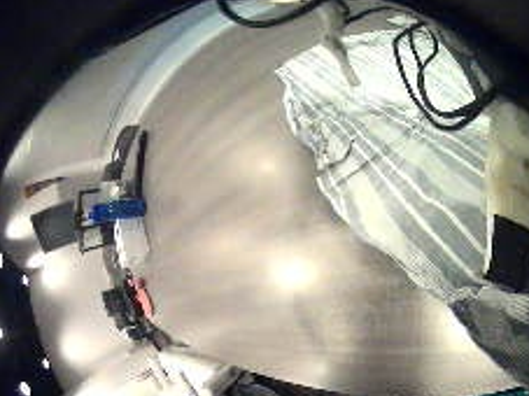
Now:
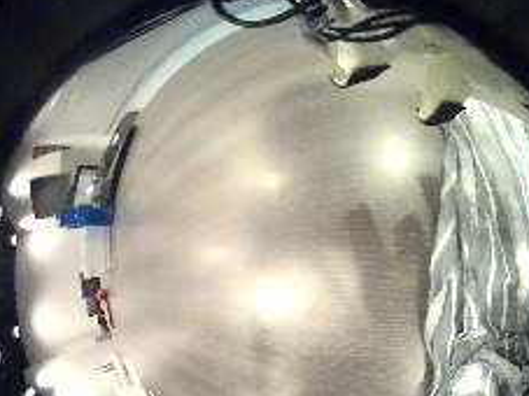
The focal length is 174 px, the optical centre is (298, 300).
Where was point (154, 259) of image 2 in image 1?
[211, 209]
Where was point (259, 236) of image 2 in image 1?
[300, 160]
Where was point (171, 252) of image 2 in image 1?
[229, 195]
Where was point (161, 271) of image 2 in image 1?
[220, 213]
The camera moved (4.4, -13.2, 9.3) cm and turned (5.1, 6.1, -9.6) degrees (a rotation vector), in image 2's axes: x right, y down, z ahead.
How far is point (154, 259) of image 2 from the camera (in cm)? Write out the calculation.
Match in image 1: (211, 209)
Lens distortion: too large to triangulate
Depth ≈ 22.6 cm
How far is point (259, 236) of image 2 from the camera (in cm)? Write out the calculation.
Match in image 1: (300, 160)
Lens distortion: too large to triangulate
Depth ≈ 13.7 cm
